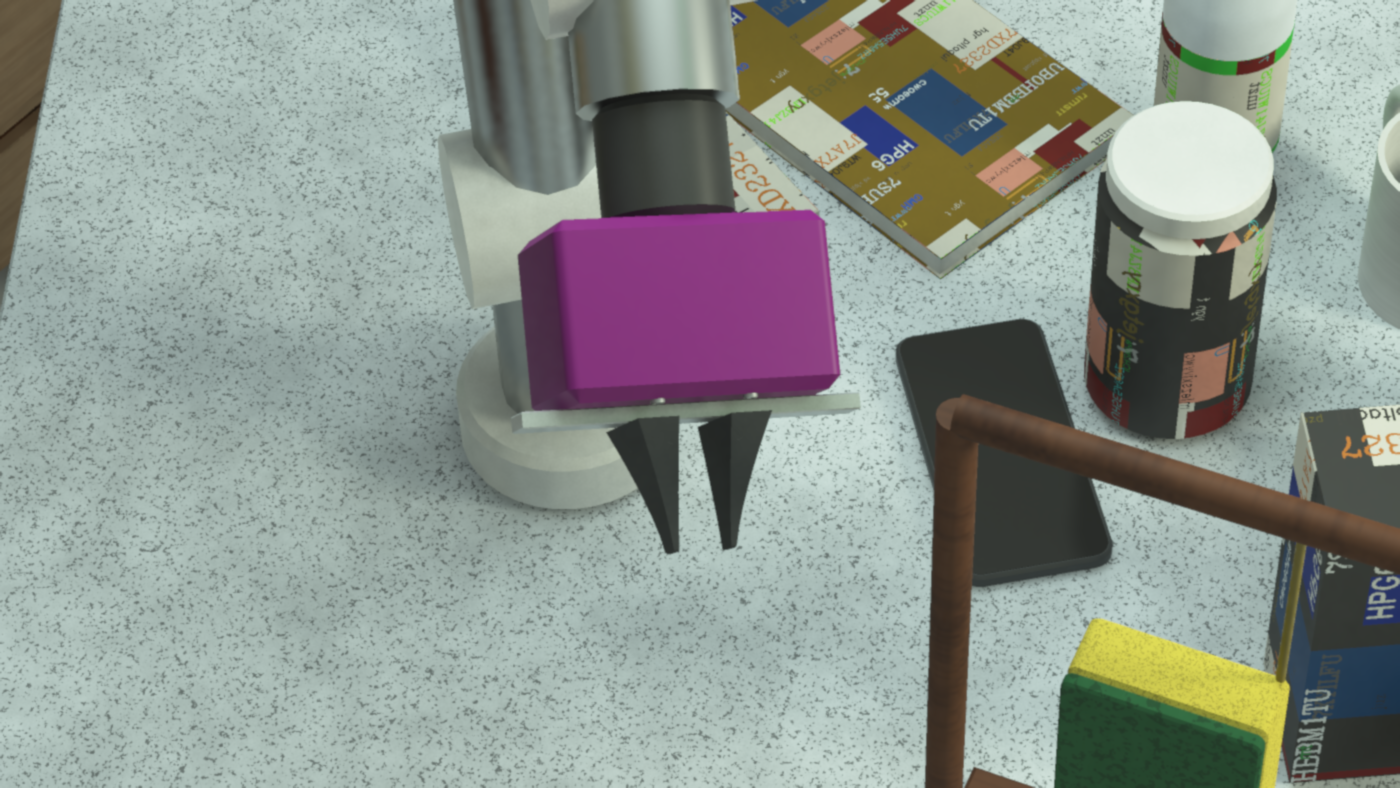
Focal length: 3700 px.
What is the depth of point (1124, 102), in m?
1.816
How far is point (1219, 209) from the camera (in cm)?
156.5
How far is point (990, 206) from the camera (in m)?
1.753
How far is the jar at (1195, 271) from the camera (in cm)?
158.6
